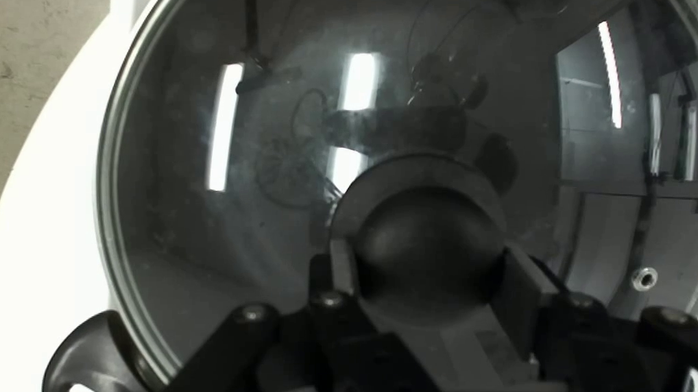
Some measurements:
How much distance lies between the round black knob at x=430, y=231 and the spot at pixel x=245, y=105, point to point? Use a full sentence. Answer: Between the round black knob at x=430, y=231 and the spot at pixel x=245, y=105, the distance is 10.0 centimetres.
Range to the spot at pixel x=538, y=163? Use a full sentence. Answer: Relative to the camera, the spot at pixel x=538, y=163 sits at a depth of 20.8 centimetres.
Say the depth of the round black knob at x=430, y=231. Use a full sentence. Answer: The range from the camera to the round black knob at x=430, y=231 is 15.7 centimetres.
